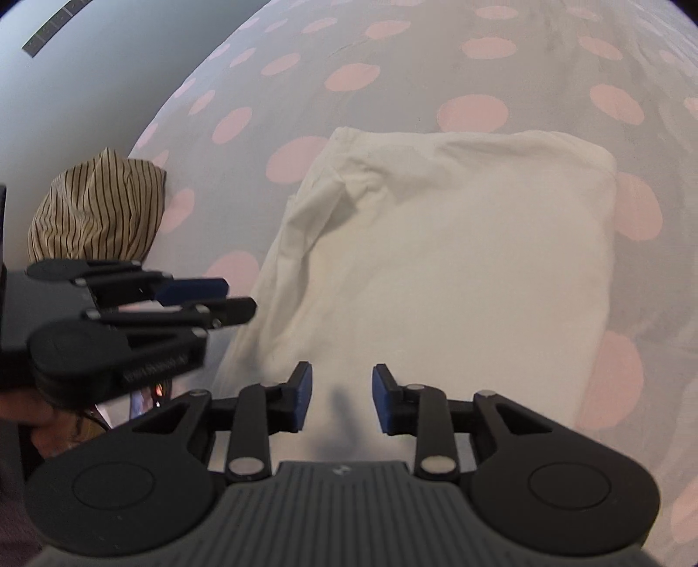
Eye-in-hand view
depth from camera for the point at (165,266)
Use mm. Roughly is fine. The point at (165,266) lies at roughly 362 mm from the camera.
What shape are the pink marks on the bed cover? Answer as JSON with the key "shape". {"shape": "round"}
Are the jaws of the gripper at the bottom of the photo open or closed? Open, with a gap between them
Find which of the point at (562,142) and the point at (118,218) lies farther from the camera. Given the point at (562,142) and the point at (118,218), the farther one from the lens is the point at (118,218).
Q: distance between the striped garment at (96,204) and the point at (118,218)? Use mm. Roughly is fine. Between the striped garment at (96,204) and the point at (118,218), the distance is 42 mm.
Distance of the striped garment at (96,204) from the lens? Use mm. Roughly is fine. The depth at the striped garment at (96,204) is 340 mm.
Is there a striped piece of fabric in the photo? Yes, there is a striped piece of fabric at the left.
